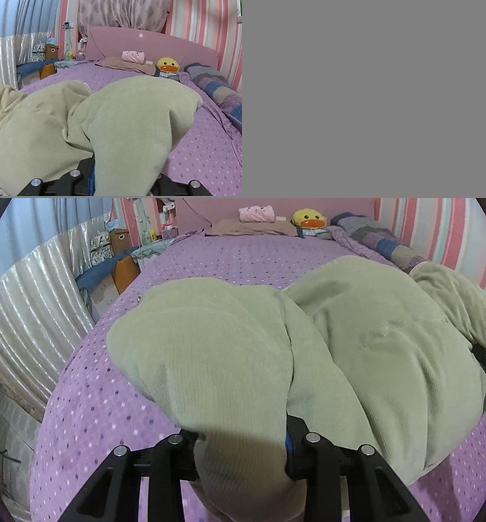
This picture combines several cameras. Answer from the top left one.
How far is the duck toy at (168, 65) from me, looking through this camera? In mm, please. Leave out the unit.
1530
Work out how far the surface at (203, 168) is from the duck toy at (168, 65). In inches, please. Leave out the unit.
54.7
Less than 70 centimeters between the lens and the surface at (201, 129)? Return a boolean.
True
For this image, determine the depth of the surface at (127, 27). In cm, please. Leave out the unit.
175.9
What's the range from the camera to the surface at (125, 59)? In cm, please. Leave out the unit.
166.3
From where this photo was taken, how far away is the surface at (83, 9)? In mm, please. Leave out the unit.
1683
